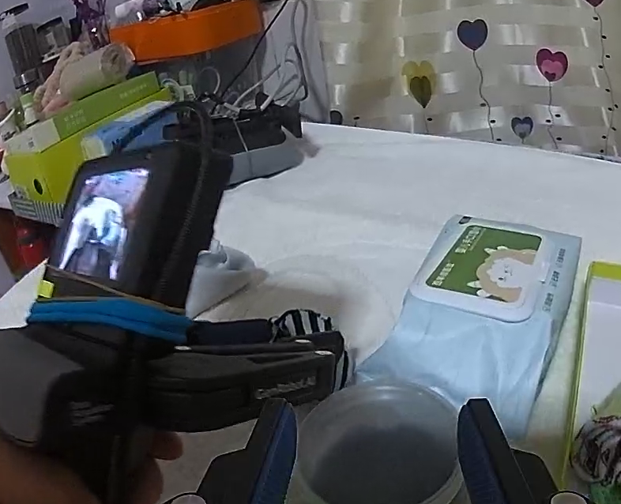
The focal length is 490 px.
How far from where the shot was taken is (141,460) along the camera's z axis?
15.6 centimetres

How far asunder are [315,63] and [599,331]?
72.8 centimetres

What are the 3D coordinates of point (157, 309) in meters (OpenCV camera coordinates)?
(-0.051, 0.018, 0.155)

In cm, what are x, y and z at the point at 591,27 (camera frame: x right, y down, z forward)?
(38.9, -33.5, 56.2)

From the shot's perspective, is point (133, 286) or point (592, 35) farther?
point (592, 35)

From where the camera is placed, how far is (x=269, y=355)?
0.629 ft

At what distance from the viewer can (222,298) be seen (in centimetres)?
36.9

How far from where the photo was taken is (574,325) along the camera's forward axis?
26.9 cm

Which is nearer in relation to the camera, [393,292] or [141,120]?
[393,292]

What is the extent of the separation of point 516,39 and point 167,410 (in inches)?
26.14

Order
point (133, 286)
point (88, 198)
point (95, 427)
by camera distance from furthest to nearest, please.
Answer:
point (88, 198)
point (133, 286)
point (95, 427)

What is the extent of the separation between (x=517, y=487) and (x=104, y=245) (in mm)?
152

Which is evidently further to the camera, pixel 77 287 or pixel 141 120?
pixel 141 120

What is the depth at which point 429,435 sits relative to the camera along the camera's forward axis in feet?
0.588

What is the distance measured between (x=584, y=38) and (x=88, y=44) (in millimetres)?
977

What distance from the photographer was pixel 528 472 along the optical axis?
0.082 m

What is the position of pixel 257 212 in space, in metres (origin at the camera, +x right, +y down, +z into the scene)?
(-0.054, -0.040, 0.490)

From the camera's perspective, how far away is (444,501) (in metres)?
0.156

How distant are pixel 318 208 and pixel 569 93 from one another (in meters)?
0.439

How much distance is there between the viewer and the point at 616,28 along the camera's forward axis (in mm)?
521

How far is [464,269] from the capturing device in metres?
0.244

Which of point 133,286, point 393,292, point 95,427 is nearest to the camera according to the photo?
point 95,427

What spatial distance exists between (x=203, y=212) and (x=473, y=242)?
16.5 centimetres
